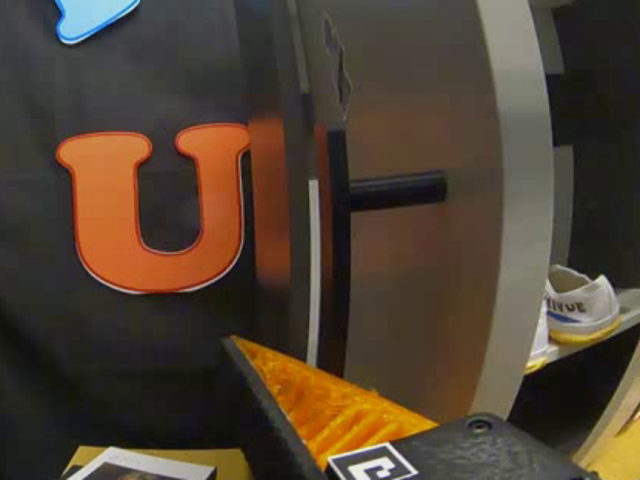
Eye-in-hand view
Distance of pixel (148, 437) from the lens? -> 39.8 inches.
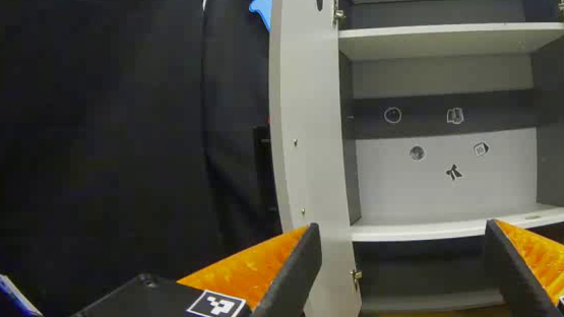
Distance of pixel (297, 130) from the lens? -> 15.5 inches.
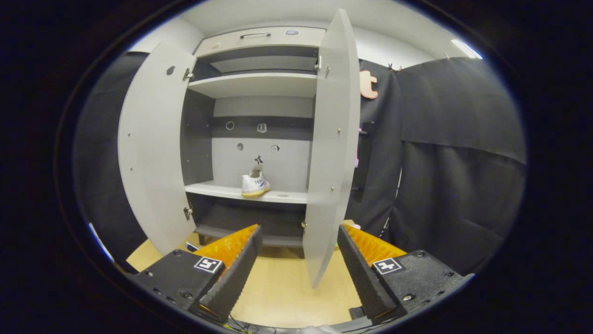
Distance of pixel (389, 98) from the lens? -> 35.4 inches.
